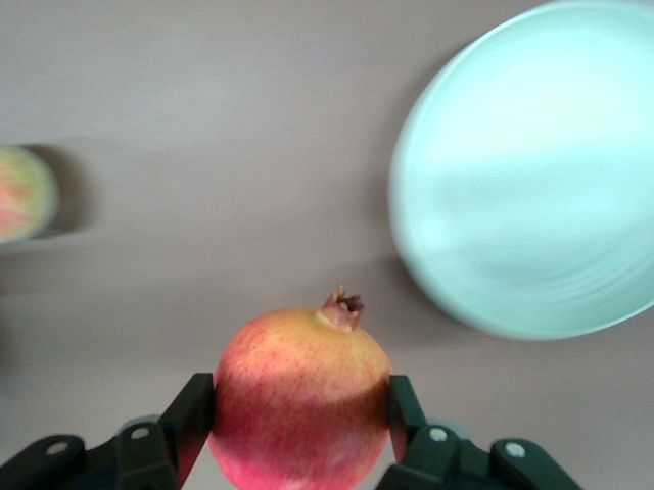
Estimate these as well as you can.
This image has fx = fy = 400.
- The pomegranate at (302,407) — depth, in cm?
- 13.3 centimeters or so.
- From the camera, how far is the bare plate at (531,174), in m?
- About 0.286 meters.
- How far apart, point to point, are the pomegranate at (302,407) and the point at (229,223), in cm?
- They're about 21.0 centimeters apart.
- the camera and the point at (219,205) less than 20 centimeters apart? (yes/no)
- No
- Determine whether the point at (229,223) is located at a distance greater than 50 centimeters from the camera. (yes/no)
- No
